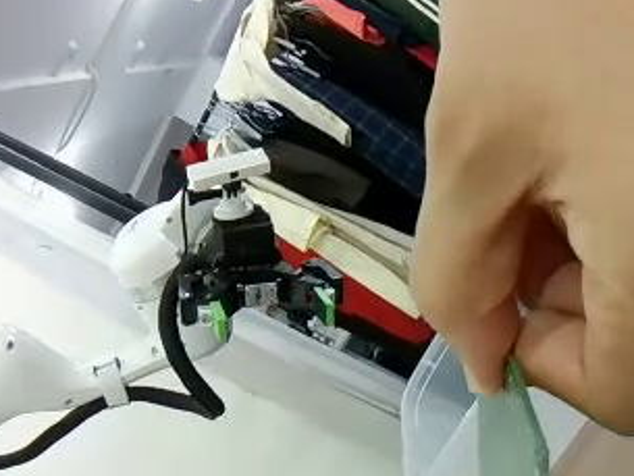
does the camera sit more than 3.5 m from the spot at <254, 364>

no

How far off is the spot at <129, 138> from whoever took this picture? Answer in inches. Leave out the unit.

215.1

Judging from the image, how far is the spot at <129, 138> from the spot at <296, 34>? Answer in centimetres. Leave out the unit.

393.5

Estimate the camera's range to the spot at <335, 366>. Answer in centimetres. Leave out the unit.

218.8

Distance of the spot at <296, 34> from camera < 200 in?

yes

